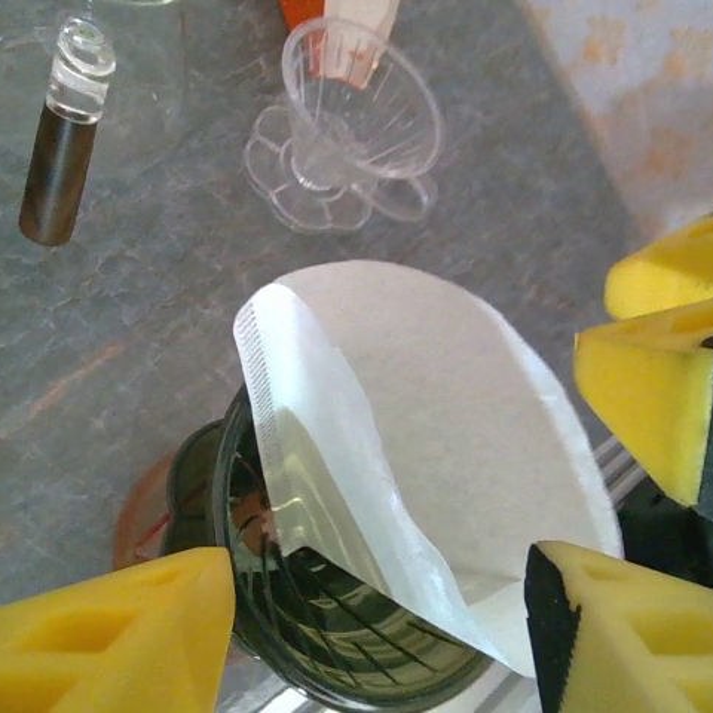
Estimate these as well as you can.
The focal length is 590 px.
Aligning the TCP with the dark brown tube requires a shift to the left.
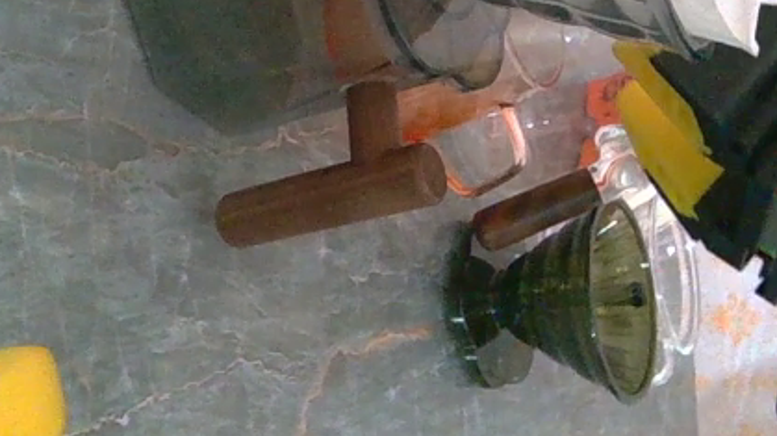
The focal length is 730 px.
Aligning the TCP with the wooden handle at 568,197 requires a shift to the right.
